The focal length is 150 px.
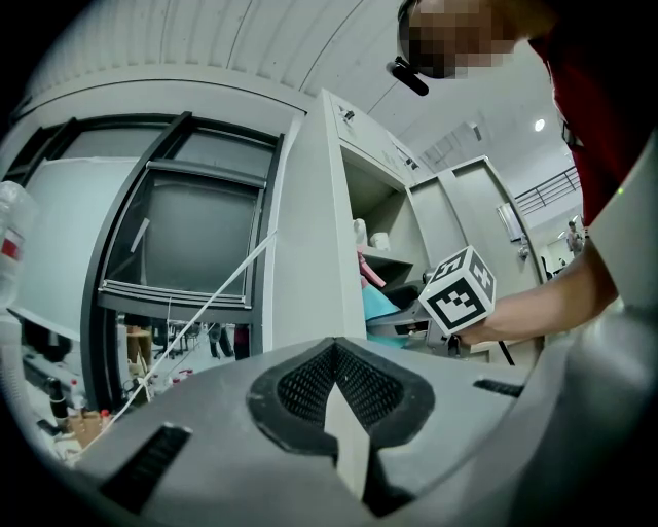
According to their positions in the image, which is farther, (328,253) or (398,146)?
(398,146)

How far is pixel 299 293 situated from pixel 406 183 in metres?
0.449

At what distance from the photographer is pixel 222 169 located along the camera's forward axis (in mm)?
824

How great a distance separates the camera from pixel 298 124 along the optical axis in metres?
0.983

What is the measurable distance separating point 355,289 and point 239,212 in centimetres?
103.7

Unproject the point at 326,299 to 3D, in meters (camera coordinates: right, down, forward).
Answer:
(-0.005, 0.049, 0.203)

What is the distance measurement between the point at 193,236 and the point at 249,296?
52.5 centimetres

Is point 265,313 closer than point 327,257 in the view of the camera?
No

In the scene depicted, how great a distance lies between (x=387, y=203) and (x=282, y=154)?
1.087 meters

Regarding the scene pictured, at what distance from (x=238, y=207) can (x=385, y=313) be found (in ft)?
3.539

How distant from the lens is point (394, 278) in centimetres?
44.6

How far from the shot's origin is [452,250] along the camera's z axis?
1.040 ft

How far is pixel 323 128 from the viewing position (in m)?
0.314

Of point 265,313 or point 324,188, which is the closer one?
point 324,188

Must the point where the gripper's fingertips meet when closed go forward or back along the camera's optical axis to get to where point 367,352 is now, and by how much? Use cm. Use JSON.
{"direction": "back", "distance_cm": 2.5}

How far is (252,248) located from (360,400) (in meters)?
0.893

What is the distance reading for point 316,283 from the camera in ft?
0.767

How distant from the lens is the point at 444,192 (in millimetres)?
344

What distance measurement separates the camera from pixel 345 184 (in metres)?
0.245

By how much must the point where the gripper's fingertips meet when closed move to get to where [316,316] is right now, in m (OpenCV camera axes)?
(-0.029, 0.027, 0.111)

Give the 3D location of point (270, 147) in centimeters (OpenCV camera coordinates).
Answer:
(-58.9, -113.6, 127.8)

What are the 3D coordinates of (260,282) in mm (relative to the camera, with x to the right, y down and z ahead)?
(-358, 105, 753)

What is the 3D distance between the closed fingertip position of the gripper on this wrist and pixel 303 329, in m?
0.166

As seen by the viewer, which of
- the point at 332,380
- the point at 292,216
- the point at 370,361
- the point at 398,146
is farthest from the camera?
the point at 398,146

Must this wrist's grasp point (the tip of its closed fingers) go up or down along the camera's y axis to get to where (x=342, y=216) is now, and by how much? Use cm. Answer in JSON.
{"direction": "up", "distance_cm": 11.8}

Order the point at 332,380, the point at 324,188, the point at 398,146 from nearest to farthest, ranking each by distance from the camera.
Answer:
the point at 332,380 < the point at 324,188 < the point at 398,146

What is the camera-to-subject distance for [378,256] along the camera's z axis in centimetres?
32.5
